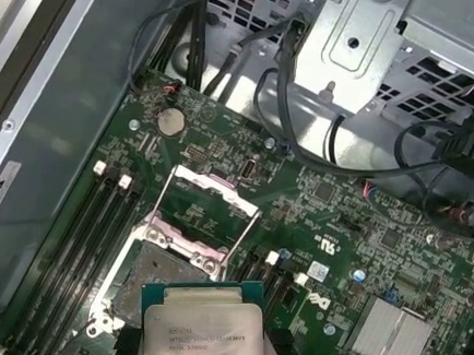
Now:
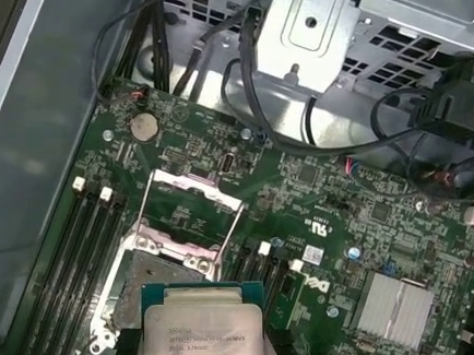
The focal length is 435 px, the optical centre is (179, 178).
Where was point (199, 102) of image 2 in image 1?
[227, 105]
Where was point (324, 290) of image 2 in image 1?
[324, 307]
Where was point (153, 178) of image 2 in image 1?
[174, 173]
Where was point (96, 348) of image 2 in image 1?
[93, 331]
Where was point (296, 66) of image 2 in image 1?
[332, 83]
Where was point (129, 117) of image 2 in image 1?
[157, 110]
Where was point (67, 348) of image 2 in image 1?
[64, 327]
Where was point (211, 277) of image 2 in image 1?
[215, 278]
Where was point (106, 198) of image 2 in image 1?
[124, 186]
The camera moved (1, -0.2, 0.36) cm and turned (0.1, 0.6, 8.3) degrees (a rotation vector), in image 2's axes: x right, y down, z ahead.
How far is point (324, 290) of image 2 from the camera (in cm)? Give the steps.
In image 1: (324, 307)
Lens distortion: small
Corrected for the turn = (324, 307) rotated by (-0.1, -0.6, -8.3) degrees = (336, 285)
Shift in x = 336 − 324 = 12 px
Pixels from centre = 336 − 179 = 157 px
Depth = (focal length × move right − pixels from centre × move ahead) ÷ shift = (435 × 1 − 157 × 0.36) ÷ 12 = (435 − 56.52) ÷ 12 = 378.48 ÷ 12 = 31.5 cm
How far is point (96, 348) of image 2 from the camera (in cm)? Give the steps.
In image 1: (93, 331)
Lens distortion: small
Corrected for the turn = (93, 331) rotated by (-0.1, -0.6, -8.3) degrees = (111, 343)
Shift in x = 111 − 96 = 15 px
Pixels from centre = 111 − 179 = -68 px
Depth = (focal length × move right − pixels from centre × move ahead) ÷ shift = (435 × 1 − (-68) × 0.36) ÷ 15 = (435 − (-24.48)) ÷ 15 = 459.48 ÷ 15 = 30.6 cm
